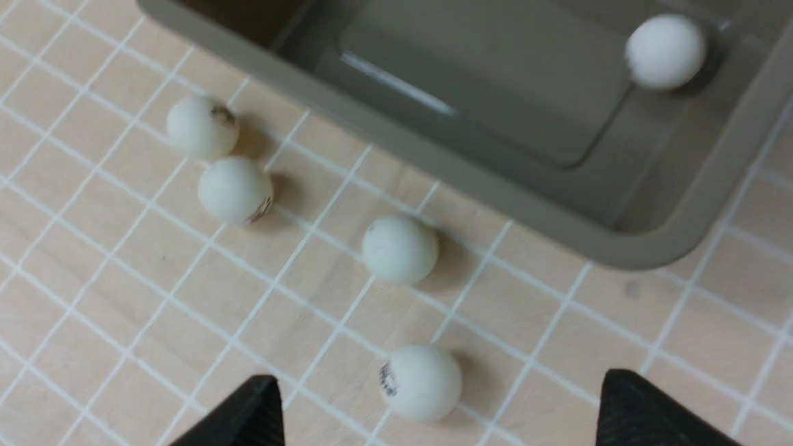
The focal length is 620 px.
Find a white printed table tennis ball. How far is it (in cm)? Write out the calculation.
Pixel: (421, 374)
Edges: (380, 383), (461, 383)
Apparent size = 461 - 380 = 81 px
Physical size ≈ 3.9 cm
Distance from the camera = focal length · physical size / apparent size = 620 · 3.9 / 81 = 29.9 cm
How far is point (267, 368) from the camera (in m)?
0.338
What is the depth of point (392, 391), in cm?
28.9
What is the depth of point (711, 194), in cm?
24.2
